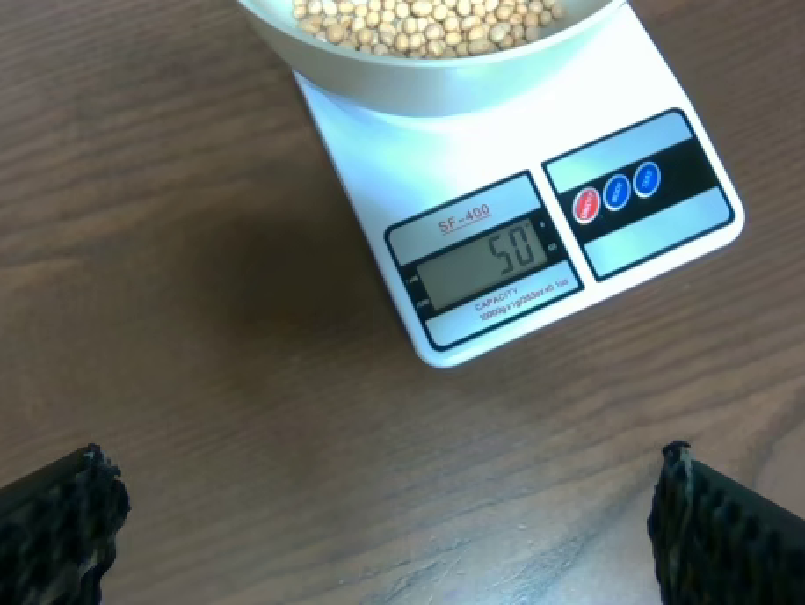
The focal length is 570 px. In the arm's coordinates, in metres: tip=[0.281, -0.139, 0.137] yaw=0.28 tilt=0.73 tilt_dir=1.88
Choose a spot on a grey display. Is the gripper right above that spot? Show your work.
Grey display: at (485, 262)
Going straight down, the gripper lands at: (395, 465)
Offset right in the picture ≈ 0.037 m
Offset up in the picture ≈ 0.081 m
Picture right, in the arm's axes = (cos(yaw), sin(yaw)) = (cos(0.28), sin(0.28)) = (0.961, 0.276)
Picture up, in the arm's axes = (-sin(yaw), cos(yaw)) = (-0.276, 0.961)
Move = offset right * picture right + offset up * picture up = 0.037 * (0.961, 0.276) + 0.081 * (-0.276, 0.961) = (0.013, 0.088) m
Goal = tip + move = (0.281, -0.139) + (0.013, 0.088) = (0.294, -0.051) m
Distance to move = sqrt(0.013^2 + 0.088^2) = 0.089 m
Lined up (within 0.02 m)? 0.089 >= 0.02, so no
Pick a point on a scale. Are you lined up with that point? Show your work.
Scale: at (536, 201)
Going straight down, the gripper lands at: (395, 465)
Offset right in the picture ≈ 0.059 m
Offset up in the picture ≈ 0.107 m
Picture right, in the arm's axes = (cos(yaw), sin(yaw)) = (cos(0.28), sin(0.28)) = (0.961, 0.276)
Picture up, in the arm's axes = (-sin(yaw), cos(yaw)) = (-0.276, 0.961)
Move = offset right * picture right + offset up * picture up = 0.059 * (0.961, 0.276) + 0.107 * (-0.276, 0.961) = (0.027, 0.119) m
Goal = tip + move = (0.281, -0.139) + (0.027, 0.119) = (0.308, -0.020) m
Distance to move = sqrt(0.027^2 + 0.119^2) = 0.122 m
Lined up (within 0.02 m)? 0.122 >= 0.02, so no
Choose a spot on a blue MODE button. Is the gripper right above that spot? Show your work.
Blue MODE button: at (645, 180)
Going straight down, the gripper lands at: (395, 465)
Offset right in the picture ≈ 0.105 m
Offset up in the picture ≈ 0.116 m
Picture right, in the arm's axes = (cos(yaw), sin(yaw)) = (cos(0.28), sin(0.28)) = (0.961, 0.276)
Picture up, in the arm's axes = (-sin(yaw), cos(yaw)) = (-0.276, 0.961)
Move = offset right * picture right + offset up * picture up = 0.105 * (0.961, 0.276) + 0.116 * (-0.276, 0.961) = (0.069, 0.140) m
Goal = tip + move = (0.281, -0.139) + (0.069, 0.140) = (0.350, 0.001) m
Distance to move = sqrt(0.069^2 + 0.140^2) = 0.156 m
Lined up (within 0.02 m)? 0.156 >= 0.02, so no
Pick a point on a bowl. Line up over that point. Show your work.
Bowl: at (412, 87)
Going straight down, the gripper lands at: (395, 465)
Offset right in the picture ≈ 0.005 m
Offset up in the picture ≈ 0.116 m
Picture right, in the arm's axes = (cos(yaw), sin(yaw)) = (cos(0.28), sin(0.28)) = (0.961, 0.276)
Picture up, in the arm's axes = (-sin(yaw), cos(yaw)) = (-0.276, 0.961)
Move = offset right * picture right + offset up * picture up = 0.005 * (0.961, 0.276) + 0.116 * (-0.276, 0.961) = (-0.027, 0.113) m
Goal = tip + move = (0.281, -0.139) + (-0.027, 0.113) = (0.254, -0.026) m
Distance to move = sqrt((-0.027)^2 + 0.113^2) = 0.116 m
Lined up before moving (within 0.02 m)? 0.116 >= 0.02, so no
